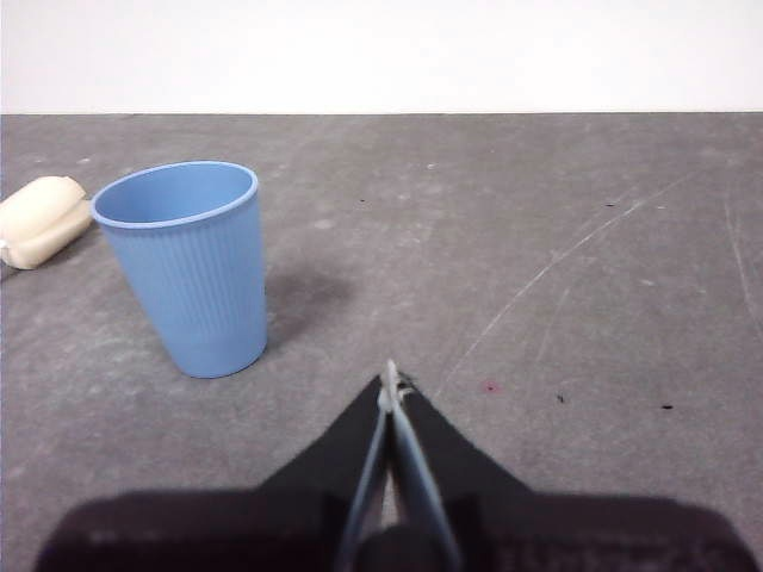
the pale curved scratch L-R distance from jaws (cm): 8.8 to the right
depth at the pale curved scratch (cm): 36.7
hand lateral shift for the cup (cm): 9.8 to the left
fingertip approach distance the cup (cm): 13.2
